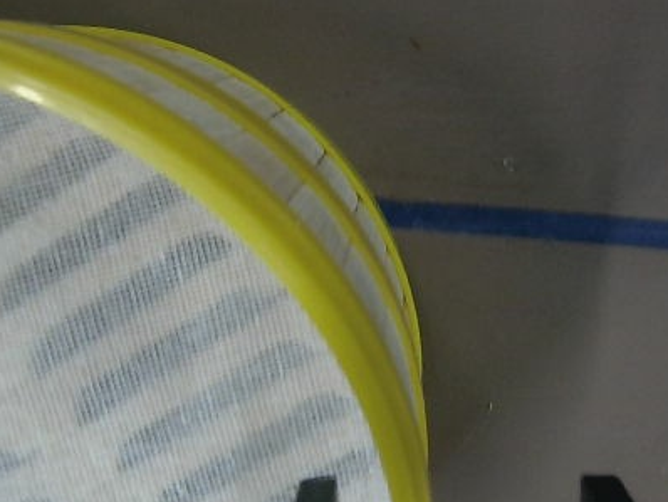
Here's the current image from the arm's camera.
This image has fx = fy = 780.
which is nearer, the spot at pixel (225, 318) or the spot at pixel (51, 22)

the spot at pixel (225, 318)

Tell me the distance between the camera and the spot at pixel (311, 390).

184 mm

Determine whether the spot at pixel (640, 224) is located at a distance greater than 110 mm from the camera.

yes

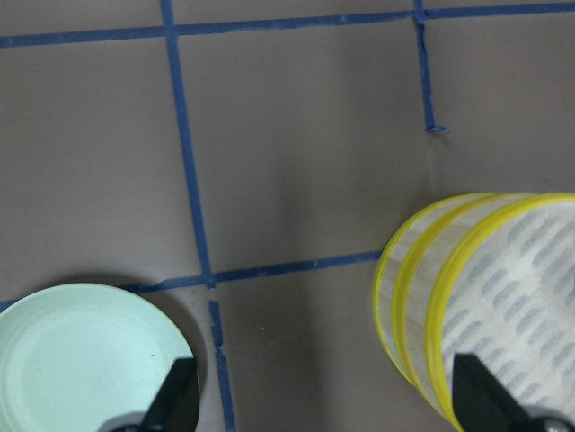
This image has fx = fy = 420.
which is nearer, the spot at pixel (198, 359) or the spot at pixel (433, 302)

the spot at pixel (433, 302)

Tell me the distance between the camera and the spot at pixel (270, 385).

424 mm

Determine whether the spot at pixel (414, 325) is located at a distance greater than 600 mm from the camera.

no

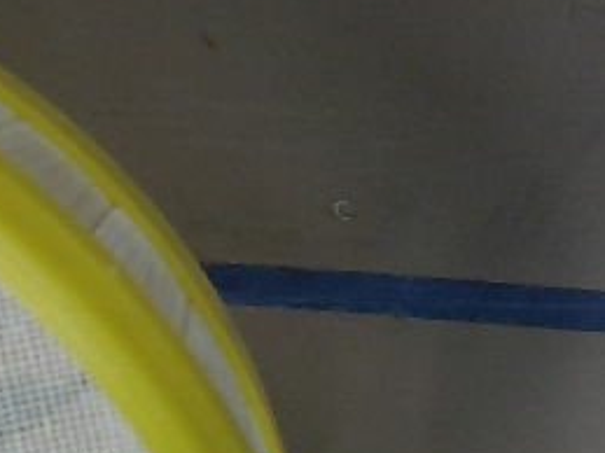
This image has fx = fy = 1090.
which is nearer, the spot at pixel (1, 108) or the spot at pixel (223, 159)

the spot at pixel (1, 108)

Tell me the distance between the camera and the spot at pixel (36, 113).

146 mm

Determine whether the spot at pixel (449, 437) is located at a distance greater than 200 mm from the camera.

yes

